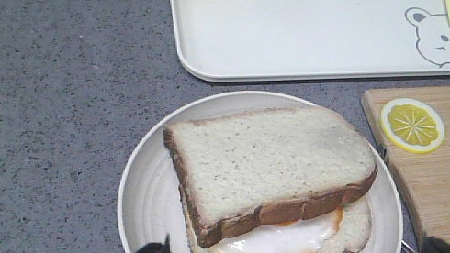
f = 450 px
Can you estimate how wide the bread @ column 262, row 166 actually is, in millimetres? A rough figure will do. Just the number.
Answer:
138
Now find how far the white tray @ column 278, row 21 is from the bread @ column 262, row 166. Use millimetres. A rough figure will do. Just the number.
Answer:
217
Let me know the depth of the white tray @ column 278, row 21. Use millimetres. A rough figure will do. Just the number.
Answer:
463
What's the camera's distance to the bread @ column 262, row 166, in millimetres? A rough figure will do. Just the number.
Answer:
303
